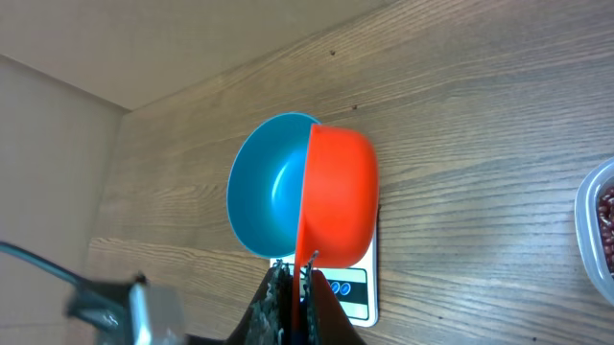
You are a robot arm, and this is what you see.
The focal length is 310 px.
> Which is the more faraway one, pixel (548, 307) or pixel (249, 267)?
Pixel (249, 267)
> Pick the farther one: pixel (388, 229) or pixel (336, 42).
Pixel (336, 42)
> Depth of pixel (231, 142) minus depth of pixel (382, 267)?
9 inches
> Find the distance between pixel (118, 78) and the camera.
29 inches
